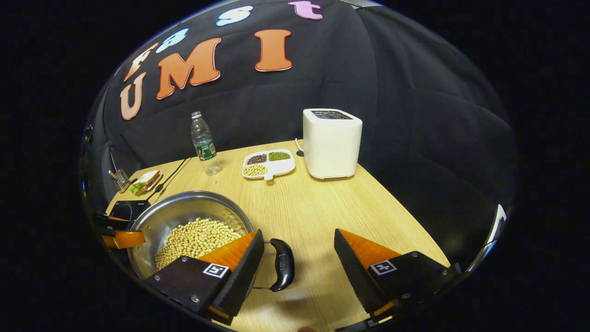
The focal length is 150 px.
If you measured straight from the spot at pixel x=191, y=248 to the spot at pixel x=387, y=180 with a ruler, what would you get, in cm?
Estimated: 85.6 cm.
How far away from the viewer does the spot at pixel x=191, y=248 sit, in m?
Roughly 0.172 m from the viewpoint.
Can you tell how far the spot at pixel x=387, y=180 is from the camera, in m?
About 0.691 m from the camera.
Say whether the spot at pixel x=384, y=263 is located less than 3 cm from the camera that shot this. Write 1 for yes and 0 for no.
0
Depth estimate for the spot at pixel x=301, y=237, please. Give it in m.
About 0.221 m from the camera.
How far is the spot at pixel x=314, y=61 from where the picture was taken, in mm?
Around 494 mm.
